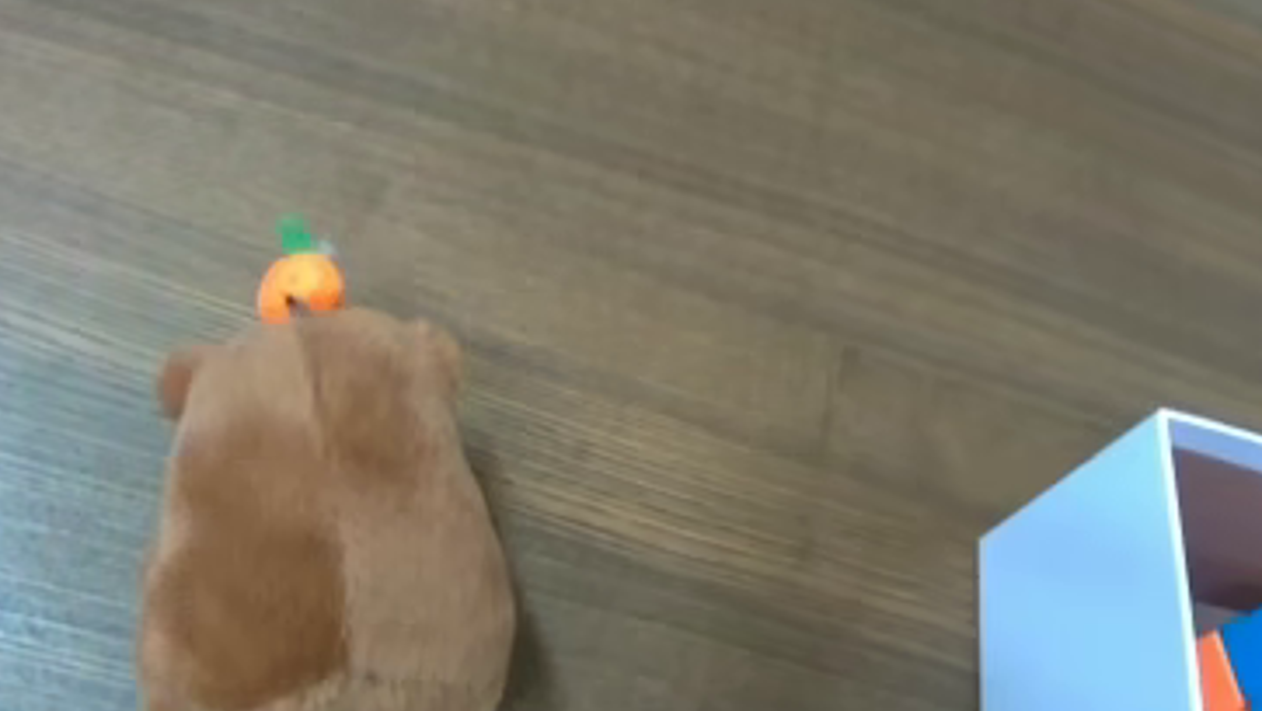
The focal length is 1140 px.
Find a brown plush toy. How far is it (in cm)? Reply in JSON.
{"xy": [325, 639], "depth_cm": 22.0}
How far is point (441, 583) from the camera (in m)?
0.228
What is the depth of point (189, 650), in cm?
22.0
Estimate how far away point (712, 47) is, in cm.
44.3
